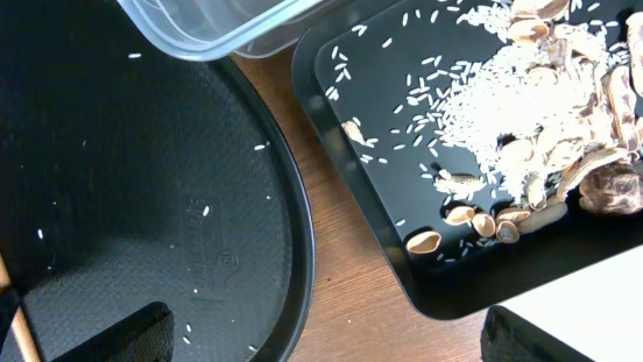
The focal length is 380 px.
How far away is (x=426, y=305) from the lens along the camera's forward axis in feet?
0.76

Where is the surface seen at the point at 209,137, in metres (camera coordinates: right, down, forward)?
(-0.068, -0.026, 0.230)

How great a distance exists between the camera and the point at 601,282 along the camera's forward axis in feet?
0.86

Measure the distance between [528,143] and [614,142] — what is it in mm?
49

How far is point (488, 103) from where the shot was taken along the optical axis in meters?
0.22

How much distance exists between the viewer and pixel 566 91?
0.21 m

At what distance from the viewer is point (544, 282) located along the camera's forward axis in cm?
21.7

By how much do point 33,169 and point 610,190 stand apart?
1.151 feet

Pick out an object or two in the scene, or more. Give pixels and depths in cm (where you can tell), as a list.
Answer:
- black rectangular tray [467, 282]: 24.5 cm
- clear tub [224, 23]

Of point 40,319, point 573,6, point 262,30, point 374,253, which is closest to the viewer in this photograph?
point 262,30

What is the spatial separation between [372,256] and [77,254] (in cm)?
20.5

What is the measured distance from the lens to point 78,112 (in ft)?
0.75

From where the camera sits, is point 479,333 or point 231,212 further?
point 479,333

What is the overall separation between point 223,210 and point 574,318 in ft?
0.87

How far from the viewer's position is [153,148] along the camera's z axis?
234mm

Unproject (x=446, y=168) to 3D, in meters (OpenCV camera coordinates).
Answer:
(0.078, -0.008, 0.235)

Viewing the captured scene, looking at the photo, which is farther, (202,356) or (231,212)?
(202,356)

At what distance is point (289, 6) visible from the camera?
0.379 ft
